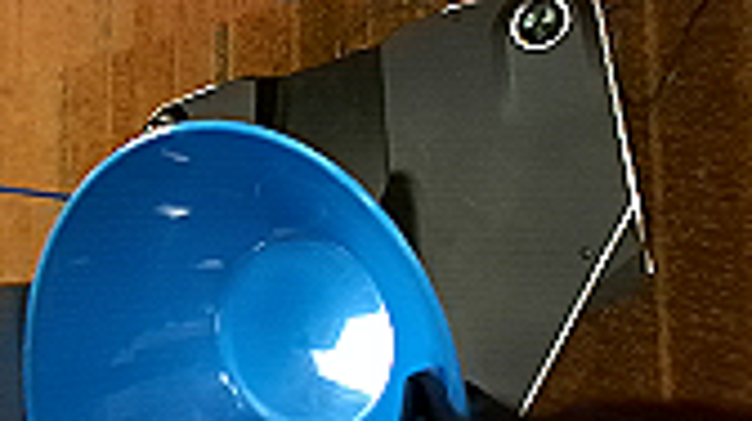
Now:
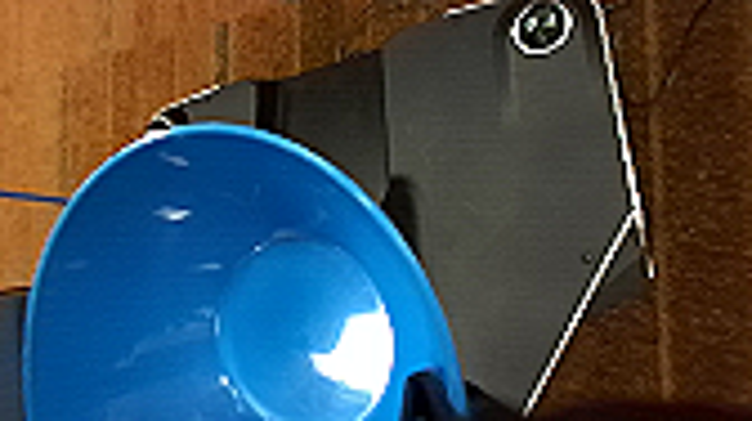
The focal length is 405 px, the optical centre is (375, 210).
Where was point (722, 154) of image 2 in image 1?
[722, 153]
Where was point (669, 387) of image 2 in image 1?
[669, 386]
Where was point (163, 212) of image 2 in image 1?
[164, 209]
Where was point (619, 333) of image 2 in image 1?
[619, 331]
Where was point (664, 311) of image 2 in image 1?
[663, 308]
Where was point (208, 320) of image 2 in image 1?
[208, 316]
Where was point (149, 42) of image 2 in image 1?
[149, 42]
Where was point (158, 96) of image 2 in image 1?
[158, 96]
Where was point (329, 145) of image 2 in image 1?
[326, 141]
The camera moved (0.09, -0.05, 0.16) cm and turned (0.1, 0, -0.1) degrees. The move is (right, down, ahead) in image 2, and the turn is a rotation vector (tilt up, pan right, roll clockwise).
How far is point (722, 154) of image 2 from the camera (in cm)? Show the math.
Same point in image 1: (722, 153)
Lens distortion: small
Without the rotation = (722, 153) rotated by (-0.1, 0, 0.1) degrees = (722, 154)
Disparity in x = 722 - 722 = 0 px, too small to triangulate
Estimated depth ~ 59.1 cm
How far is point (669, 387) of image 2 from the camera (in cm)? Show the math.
Same point in image 1: (669, 386)
Lens distortion: small
Without the rotation = (669, 386) rotated by (-0.1, 0, 0.1) degrees = (669, 387)
Disparity in x = 669 - 669 = 0 px, too small to triangulate
Estimated depth ~ 59.7 cm
